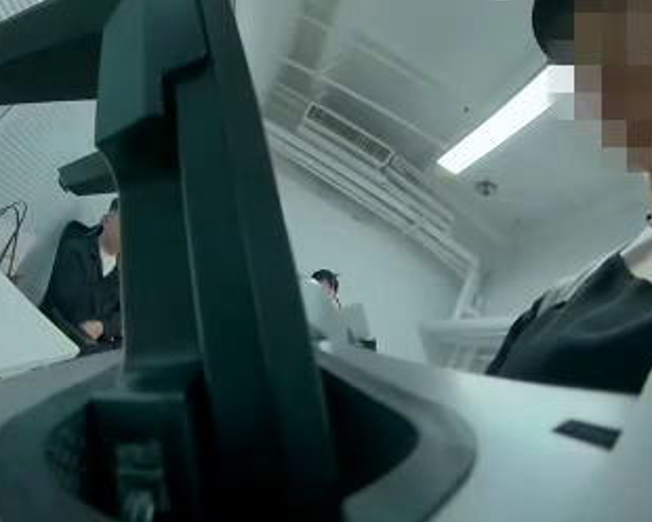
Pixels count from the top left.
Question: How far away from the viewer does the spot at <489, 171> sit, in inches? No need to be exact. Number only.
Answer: 111

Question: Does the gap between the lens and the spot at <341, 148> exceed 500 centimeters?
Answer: no

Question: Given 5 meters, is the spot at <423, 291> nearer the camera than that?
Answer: yes

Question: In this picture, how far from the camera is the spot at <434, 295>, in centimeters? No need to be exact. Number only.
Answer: 355

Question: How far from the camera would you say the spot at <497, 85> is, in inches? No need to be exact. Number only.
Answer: 84

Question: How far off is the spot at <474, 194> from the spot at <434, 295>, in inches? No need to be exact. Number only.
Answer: 43

